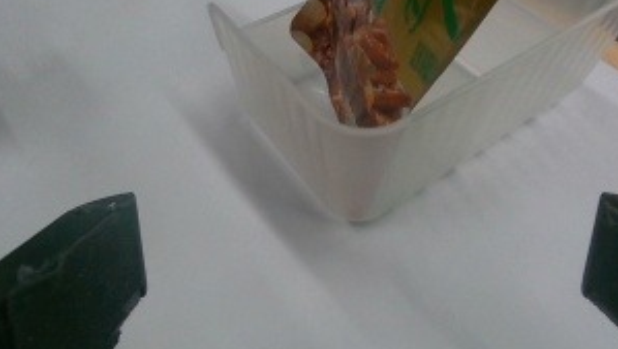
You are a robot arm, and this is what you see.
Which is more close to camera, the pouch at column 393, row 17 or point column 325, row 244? pouch at column 393, row 17
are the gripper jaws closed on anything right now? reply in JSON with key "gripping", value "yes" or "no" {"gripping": "no"}
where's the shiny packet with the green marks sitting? The packet is in the whitish ribbed container.
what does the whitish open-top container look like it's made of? thin translucent plastic
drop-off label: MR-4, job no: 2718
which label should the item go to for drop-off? It should go to MR-4.
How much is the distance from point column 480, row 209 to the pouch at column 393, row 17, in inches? 5.0
